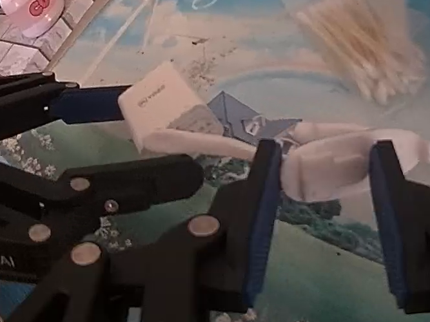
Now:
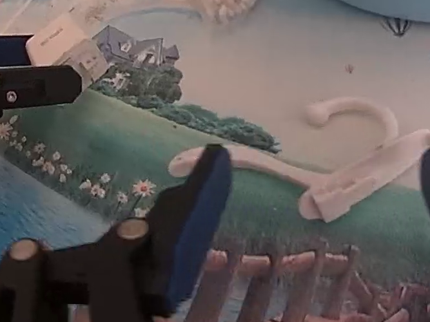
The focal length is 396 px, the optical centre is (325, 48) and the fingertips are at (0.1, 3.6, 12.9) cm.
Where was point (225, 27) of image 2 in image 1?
[389, 112]
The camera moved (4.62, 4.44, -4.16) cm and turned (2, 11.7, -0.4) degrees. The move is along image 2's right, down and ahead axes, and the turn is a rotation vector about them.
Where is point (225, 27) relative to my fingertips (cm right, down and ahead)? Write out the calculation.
Same point in image 1: (389, 112)
Lens distortion: small
With the camera's turn undone = (389, 112) rotated by (-2, -11.7, 0.4) degrees = (307, 126)
Parallax in y = 126 - 27 = 99 px
Pixels from centre = 126 - 48 = 78 px
Depth = (focal length * move down - pixels from centre * move ahead) / parallax = (396 * 4.44 - 78 * (-4.16)) / 99 = (1758.24 - (-324.48)) / 99 = 2082.72 / 99 = 21.0 cm
Right of the camera = (x - centre x) * depth / focal length = (225 - 325) * 21.0 / 396 = -5.3 cm
Down from the camera = (y - centre y) * depth / focal length = (27 - 48) * 21.0 / 396 = -1.1 cm
Offset = (right, down, depth) - fingertips = (-5.3, -1.1, 21.0) - (0.1, 3.6, 12.9) = (-5.4, -4.7, 8.1) cm
Between the fingers? no
